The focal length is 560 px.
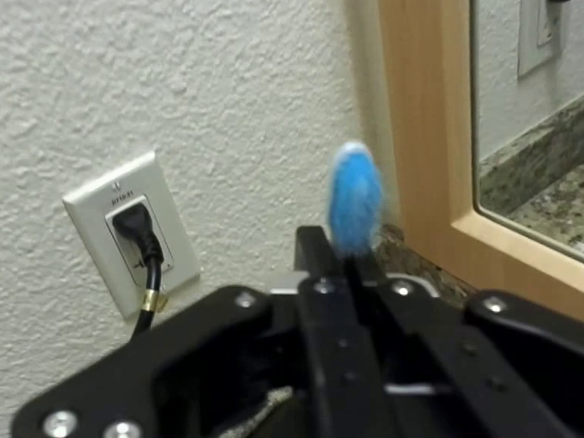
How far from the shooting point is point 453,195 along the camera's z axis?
43.0cm

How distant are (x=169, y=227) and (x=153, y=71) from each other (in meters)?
0.115

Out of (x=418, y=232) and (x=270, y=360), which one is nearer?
(x=270, y=360)

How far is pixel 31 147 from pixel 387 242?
325mm

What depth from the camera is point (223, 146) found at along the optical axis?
16.58 inches

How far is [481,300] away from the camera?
0.127 meters

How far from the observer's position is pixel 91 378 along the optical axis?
0.092 meters

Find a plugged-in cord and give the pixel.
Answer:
(130, 234)

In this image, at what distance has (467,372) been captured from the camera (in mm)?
96

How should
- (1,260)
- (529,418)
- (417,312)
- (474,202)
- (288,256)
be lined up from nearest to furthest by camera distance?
1. (529,418)
2. (417,312)
3. (1,260)
4. (474,202)
5. (288,256)

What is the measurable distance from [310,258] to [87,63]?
24.6 cm

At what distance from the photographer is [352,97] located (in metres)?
0.472

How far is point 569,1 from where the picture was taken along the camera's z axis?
22.83 inches

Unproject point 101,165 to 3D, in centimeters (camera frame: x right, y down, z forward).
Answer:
(-12.7, -3.5, 36.0)

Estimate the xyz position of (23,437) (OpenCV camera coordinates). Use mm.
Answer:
(-38, 31, 77)

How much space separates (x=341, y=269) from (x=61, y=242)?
0.276 metres

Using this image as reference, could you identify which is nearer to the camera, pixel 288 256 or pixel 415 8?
pixel 415 8

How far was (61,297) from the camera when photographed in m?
0.378
